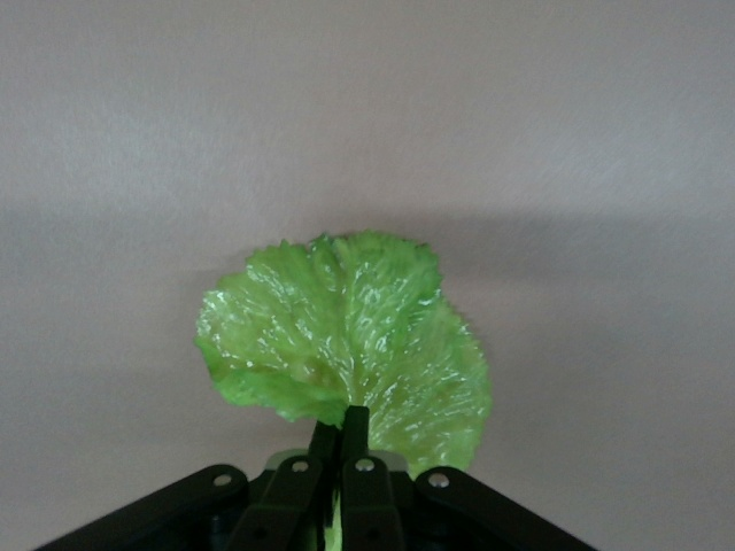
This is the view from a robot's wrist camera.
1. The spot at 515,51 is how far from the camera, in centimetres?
19.0 centimetres
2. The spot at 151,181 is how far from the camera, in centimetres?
18.9 centimetres
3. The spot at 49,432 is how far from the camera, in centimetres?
20.5 centimetres
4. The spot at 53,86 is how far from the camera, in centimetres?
18.0 centimetres
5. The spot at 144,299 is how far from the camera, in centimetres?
19.7 centimetres
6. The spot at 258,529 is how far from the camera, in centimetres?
8.9 centimetres
